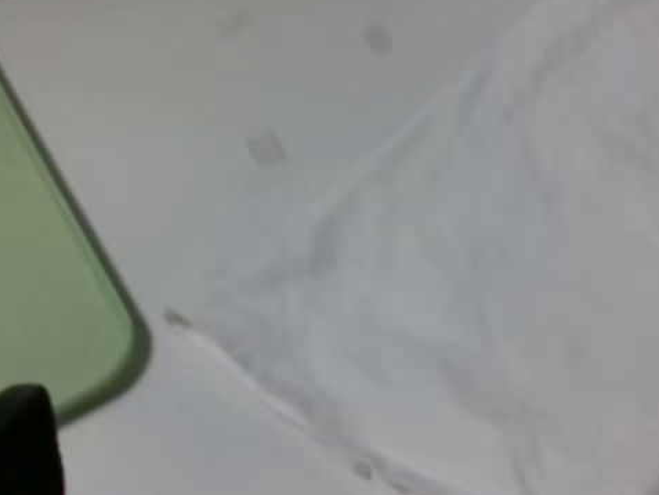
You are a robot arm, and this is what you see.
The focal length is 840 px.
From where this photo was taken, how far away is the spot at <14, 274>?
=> 47.5 centimetres
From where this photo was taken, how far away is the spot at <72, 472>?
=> 41.0 centimetres
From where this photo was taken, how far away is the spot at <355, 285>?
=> 44.8 centimetres
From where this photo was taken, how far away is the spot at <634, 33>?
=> 56.4 centimetres
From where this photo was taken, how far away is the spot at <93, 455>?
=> 41.5 centimetres
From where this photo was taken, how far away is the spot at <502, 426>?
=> 41.0 centimetres
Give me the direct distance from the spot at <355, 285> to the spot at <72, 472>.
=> 16.6 centimetres
